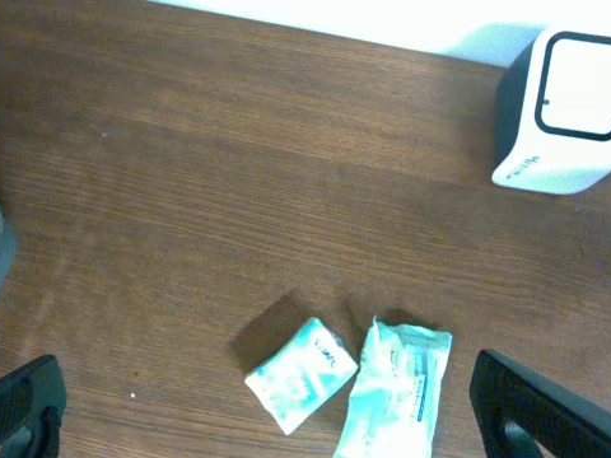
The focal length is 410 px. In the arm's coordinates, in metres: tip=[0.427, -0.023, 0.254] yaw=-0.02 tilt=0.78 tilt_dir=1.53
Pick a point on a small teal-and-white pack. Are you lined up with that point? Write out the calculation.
Small teal-and-white pack: pixel (302, 375)
Going straight down, the gripper lands at: (261, 371)
Error right in the image ≈ 0.032 m
Error up in the image ≈ -0.003 m
Image right, in the arm's axes = (cos(yaw), sin(yaw)) = (cos(-0.02), sin(-0.02)) = (1.000, -0.020)
Image up, in the arm's axes = (-sin(yaw), cos(yaw)) = (0.020, 1.000)
Move = error right × image right + error up × image up = 0.032 × (1.000, -0.020) + (-0.003) × (0.020, 1.000) = (0.032, -0.004) m
New position = tip + move = (0.427, -0.023) + (0.032, -0.004) = (0.459, -0.027) m
Distance to move = √(0.032² + (-0.004)²) = 0.032 m
Lined up (within 0.02 m)? 0.032 ≥ 0.02, so no
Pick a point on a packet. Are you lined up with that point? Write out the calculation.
Packet: pixel (390, 425)
Going straight down, the gripper lands at: (261, 371)
Error right in the image ≈ 0.095 m
Error up in the image ≈ -0.037 m
Image right, in the arm's axes = (cos(yaw), sin(yaw)) = (cos(-0.02), sin(-0.02)) = (1.000, -0.020)
Image up, in the arm's axes = (-sin(yaw), cos(yaw)) = (0.020, 1.000)
Move = error right × image right + error up × image up = 0.095 × (1.000, -0.020) + (-0.037) × (0.020, 1.000) = (0.094, -0.039) m
New position = tip + move = (0.427, -0.023) + (0.094, -0.039) = (0.521, -0.062) m
Distance to move = √(0.094² + (-0.039)²) = 0.102 m
Lined up (within 0.02 m)? 0.102 ≥ 0.02, so no
